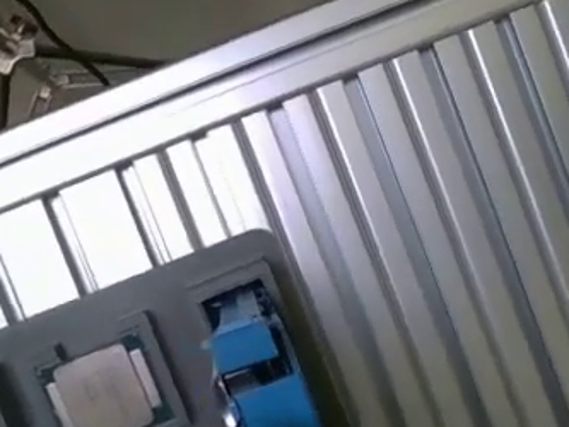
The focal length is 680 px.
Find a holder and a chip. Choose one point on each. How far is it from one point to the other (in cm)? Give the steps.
Holder: pixel (161, 286), depth ≈ 32.7 cm
Chip: pixel (106, 388), depth ≈ 31.6 cm
Offset across the image ≈ 5.3 cm
Depth offset = 32.7 - 31.6 = 1.1 cm
Distance = sqrt(offset across the image^2 + depth offset^2) = sqrt(5.3^2 + 1.1^2) = 5.4 cm
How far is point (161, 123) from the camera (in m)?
0.33
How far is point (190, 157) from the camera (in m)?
0.33
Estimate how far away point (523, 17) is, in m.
0.33
